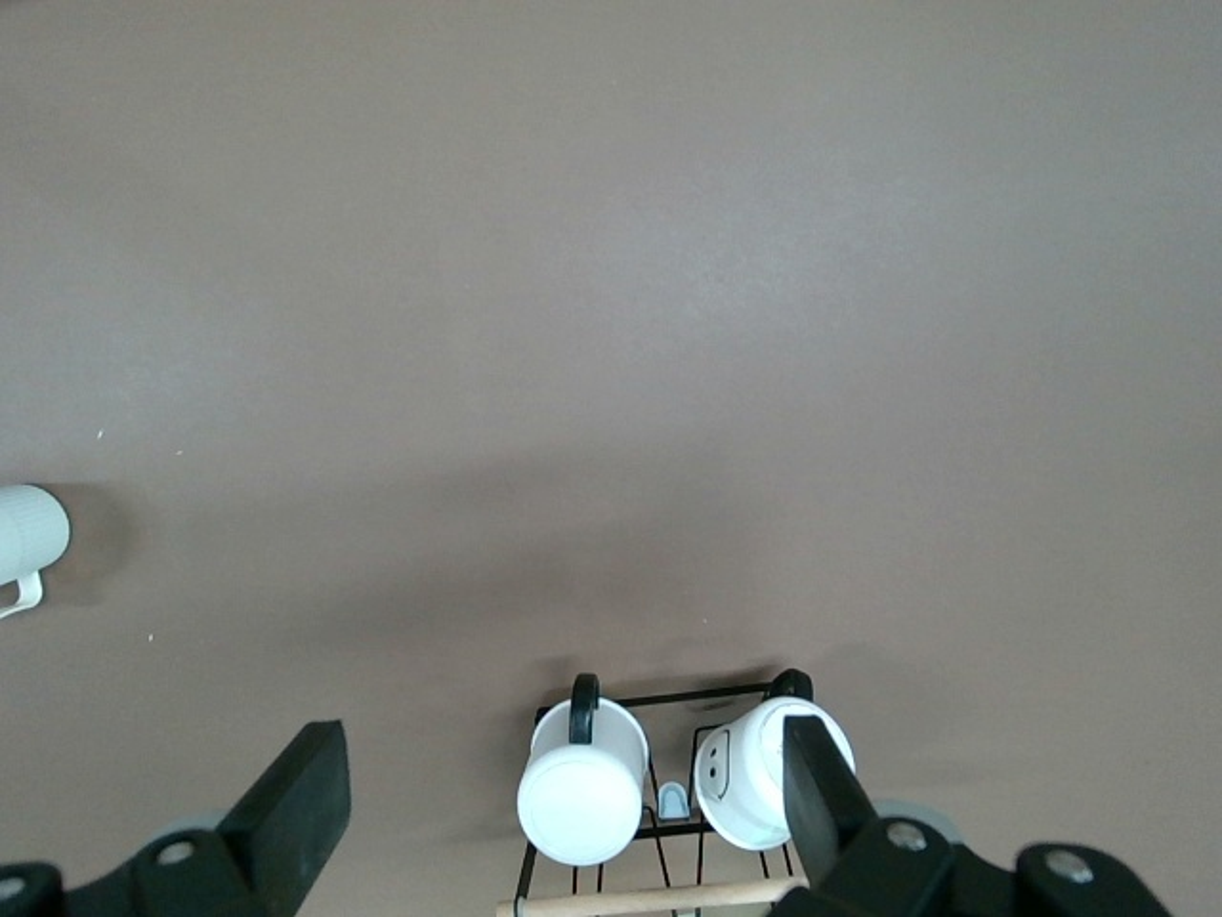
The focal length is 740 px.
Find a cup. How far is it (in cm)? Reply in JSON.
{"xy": [29, 537], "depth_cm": 59.6}
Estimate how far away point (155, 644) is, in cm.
66.0
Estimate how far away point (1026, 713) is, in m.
0.64
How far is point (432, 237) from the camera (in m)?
0.59
